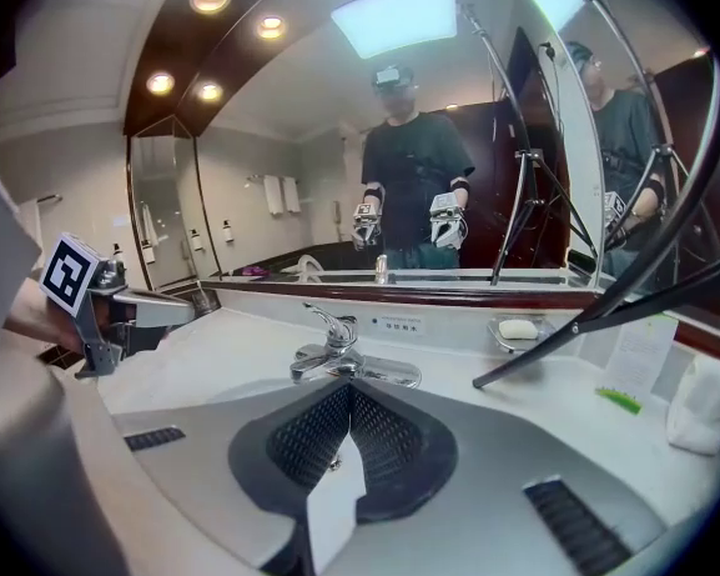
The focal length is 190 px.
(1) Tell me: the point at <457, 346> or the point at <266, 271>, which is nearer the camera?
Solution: Looks like the point at <457, 346>.
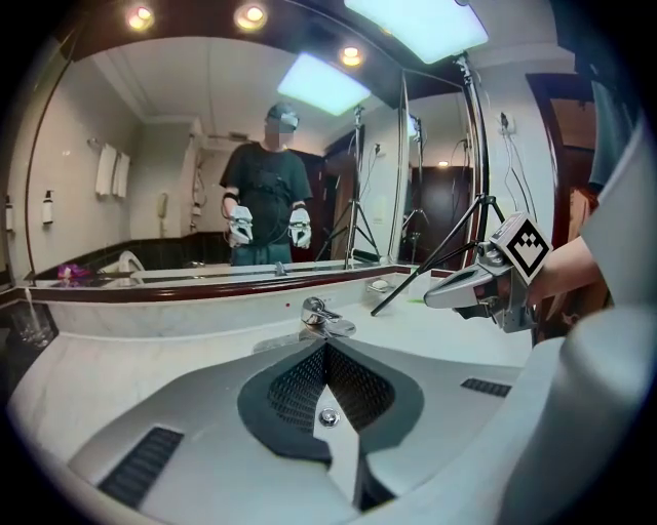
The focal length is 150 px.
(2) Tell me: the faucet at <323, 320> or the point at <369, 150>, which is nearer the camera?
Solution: Looks like the faucet at <323, 320>.
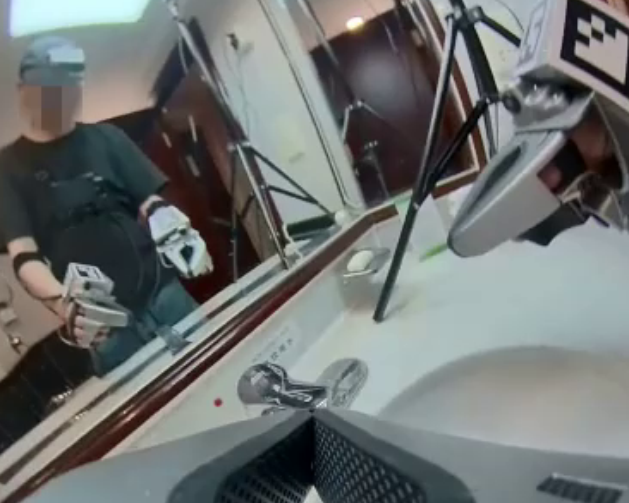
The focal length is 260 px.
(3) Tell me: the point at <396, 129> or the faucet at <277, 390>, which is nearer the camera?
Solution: Looks like the faucet at <277, 390>.
